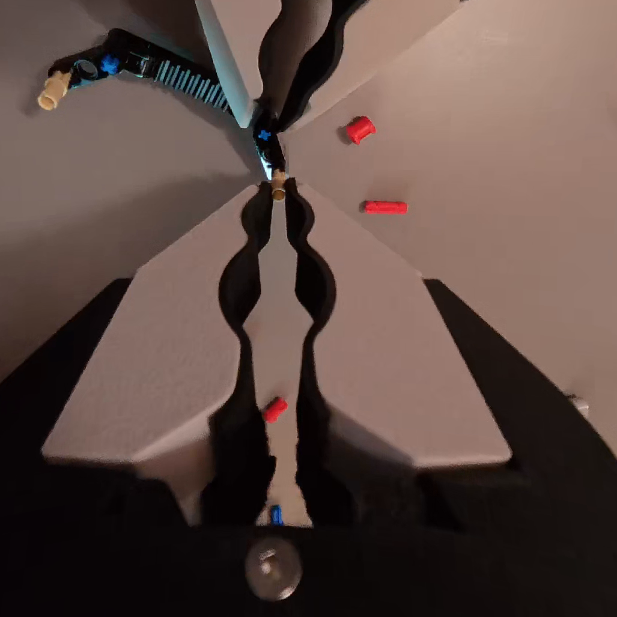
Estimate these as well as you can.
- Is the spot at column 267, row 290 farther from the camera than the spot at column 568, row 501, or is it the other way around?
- The spot at column 267, row 290
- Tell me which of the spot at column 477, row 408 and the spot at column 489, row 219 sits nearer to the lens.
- The spot at column 477, row 408
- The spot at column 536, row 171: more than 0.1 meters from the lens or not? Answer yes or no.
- Yes
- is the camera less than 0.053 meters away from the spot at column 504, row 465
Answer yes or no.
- No
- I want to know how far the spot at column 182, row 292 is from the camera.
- 0.090 meters
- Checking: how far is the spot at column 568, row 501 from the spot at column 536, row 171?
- 0.150 meters
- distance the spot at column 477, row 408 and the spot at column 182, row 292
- 0.053 meters
